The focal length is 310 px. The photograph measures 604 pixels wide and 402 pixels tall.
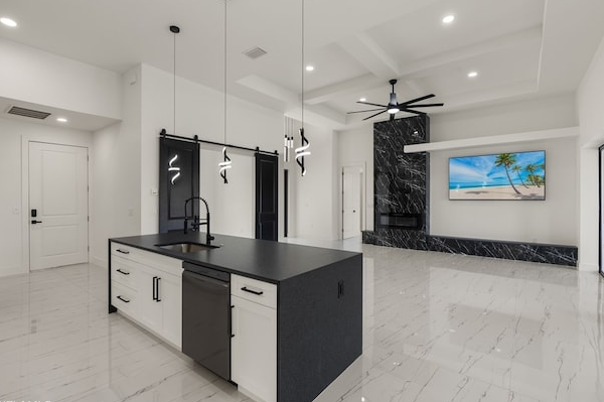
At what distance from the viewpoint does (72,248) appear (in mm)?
5956

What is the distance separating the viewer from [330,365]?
208 cm

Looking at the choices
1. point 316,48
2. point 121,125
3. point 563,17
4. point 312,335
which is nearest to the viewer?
point 312,335

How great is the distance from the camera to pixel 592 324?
3010 millimetres

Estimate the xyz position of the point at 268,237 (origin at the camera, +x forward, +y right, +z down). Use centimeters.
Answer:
(678, -74, 80)

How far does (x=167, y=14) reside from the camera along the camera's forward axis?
11.8 ft

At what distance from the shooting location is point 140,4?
343 cm

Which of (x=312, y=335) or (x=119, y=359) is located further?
(x=119, y=359)

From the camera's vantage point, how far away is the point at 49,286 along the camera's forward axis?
14.7ft

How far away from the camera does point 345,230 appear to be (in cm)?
958

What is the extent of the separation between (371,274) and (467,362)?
276cm

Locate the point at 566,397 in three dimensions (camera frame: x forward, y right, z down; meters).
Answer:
(1.92, 1.66, 1.24)

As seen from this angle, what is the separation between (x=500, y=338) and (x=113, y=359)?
331cm

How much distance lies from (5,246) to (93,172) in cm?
180

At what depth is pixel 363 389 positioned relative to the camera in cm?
204

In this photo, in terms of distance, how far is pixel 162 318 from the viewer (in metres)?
2.61

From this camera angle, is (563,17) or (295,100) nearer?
(563,17)

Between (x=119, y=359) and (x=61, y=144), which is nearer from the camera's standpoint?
(x=119, y=359)

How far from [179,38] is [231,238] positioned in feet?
9.05

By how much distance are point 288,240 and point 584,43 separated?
24.5 ft

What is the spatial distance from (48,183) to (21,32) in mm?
2675

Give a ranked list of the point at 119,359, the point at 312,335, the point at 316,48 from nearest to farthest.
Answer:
1. the point at 312,335
2. the point at 119,359
3. the point at 316,48

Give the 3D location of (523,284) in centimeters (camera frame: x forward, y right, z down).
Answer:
(446, 323, 122)
